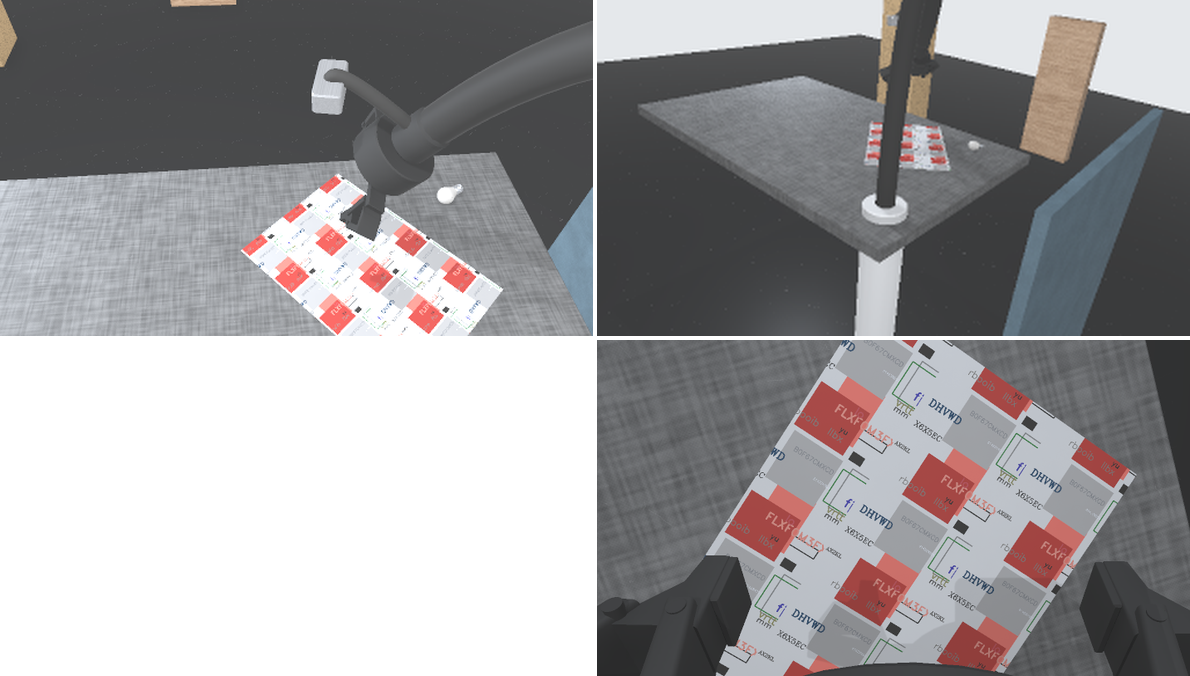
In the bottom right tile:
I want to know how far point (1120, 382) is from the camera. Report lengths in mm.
Around 295 millimetres.
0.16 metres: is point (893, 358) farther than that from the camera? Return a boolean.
True
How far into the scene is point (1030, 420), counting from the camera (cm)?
Looks like 29.5 centimetres.
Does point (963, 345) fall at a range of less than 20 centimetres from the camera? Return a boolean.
False
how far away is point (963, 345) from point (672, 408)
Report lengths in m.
0.186 metres
